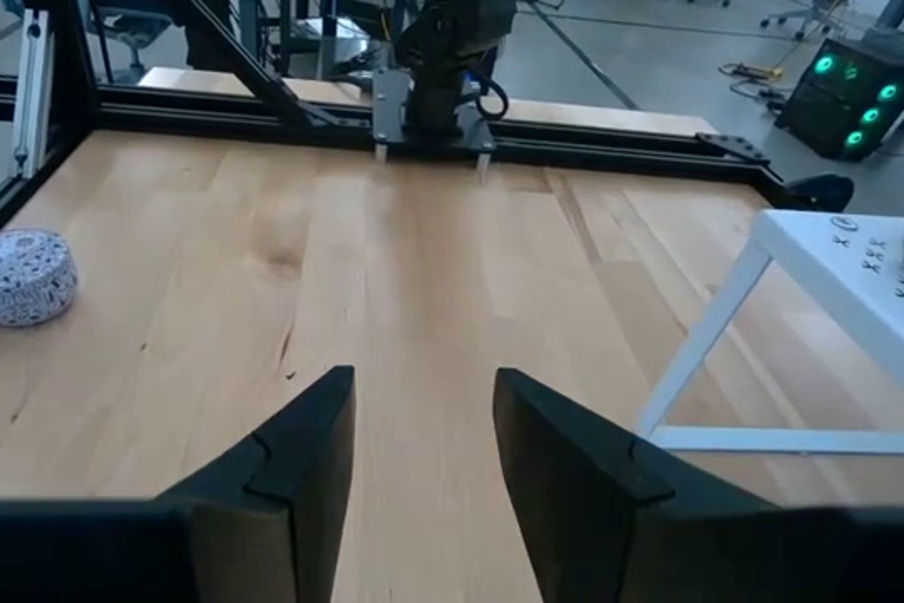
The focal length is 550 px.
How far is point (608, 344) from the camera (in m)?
0.381
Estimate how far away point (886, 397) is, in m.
0.368
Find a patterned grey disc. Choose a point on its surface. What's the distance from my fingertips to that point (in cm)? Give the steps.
Where the fingertips would meet: pixel (432, 391), depth ≈ 10.9 cm
Patterned grey disc: pixel (14, 275), depth ≈ 31.7 cm
Forward = object depth − fingertip depth = 31.7 − 10.9 = 20.8 cm
Right of the fingertips ≈ -22.5 cm
Down from the fingertips ≈ -3.2 cm
Distance = √(forward² + right² + down²) = √(20.8² + (-22.5)² + (-3.2)²) = 30.8 cm
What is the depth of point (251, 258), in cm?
41.5
